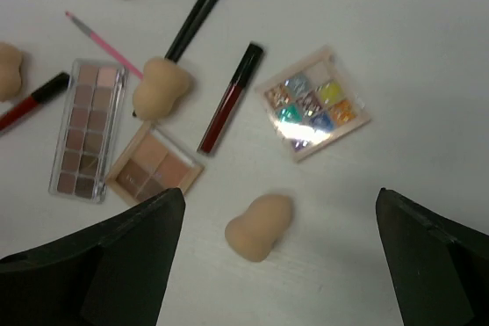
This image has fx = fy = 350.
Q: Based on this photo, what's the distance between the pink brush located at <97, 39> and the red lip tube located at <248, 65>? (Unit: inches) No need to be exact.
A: 6 in
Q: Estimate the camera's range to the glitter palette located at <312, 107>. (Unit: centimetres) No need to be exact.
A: 28 cm
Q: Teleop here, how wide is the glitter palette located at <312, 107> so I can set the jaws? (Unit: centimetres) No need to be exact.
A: 7 cm
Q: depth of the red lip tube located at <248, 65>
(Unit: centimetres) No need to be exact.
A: 29 cm
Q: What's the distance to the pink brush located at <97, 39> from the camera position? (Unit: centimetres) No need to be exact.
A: 33 cm
